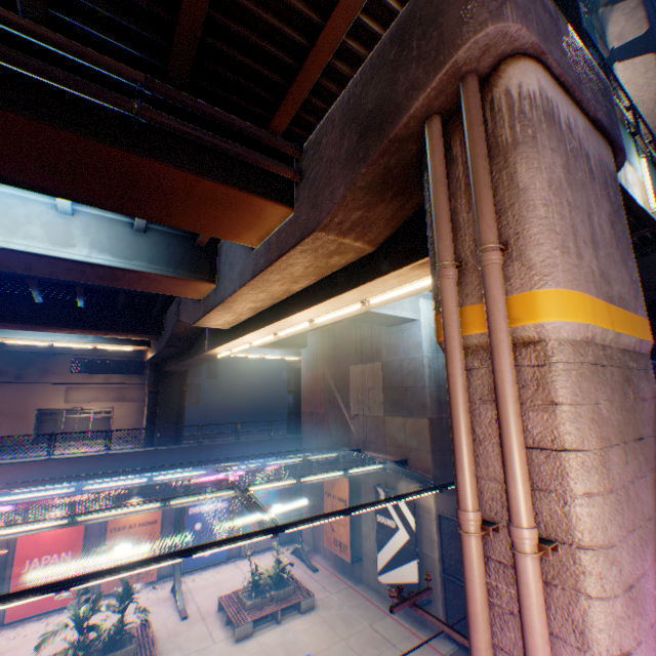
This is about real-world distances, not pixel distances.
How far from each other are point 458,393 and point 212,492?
34.4 ft

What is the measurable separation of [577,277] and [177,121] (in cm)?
599

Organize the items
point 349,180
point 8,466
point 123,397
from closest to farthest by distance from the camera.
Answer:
1. point 349,180
2. point 8,466
3. point 123,397

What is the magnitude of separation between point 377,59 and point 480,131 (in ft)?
7.56

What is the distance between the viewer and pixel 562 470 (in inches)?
118

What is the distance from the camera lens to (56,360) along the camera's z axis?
110ft

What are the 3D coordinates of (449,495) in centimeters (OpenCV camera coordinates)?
(580, 800, 1566)

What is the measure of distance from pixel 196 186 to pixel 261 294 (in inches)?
156

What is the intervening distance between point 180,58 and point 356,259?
442 centimetres

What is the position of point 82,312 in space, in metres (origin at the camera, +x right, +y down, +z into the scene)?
(-13.47, -0.87, 18.00)

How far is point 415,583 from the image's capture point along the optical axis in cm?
1434

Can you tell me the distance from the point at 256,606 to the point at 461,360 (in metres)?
17.7

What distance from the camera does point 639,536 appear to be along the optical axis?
10.6 feet

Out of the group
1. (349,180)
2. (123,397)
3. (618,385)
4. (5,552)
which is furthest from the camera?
(123,397)

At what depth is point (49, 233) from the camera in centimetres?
874

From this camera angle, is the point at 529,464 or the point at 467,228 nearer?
the point at 529,464

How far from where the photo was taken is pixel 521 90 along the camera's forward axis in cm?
368

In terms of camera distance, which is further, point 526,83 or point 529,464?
point 526,83

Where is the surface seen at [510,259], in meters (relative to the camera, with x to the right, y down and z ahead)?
(1.93, -0.72, 3.46)

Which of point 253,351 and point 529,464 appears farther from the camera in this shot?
point 253,351

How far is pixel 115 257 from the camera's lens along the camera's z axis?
9.51 metres

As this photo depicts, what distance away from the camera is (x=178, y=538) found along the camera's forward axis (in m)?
18.1

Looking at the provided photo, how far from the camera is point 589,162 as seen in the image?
14.4 ft
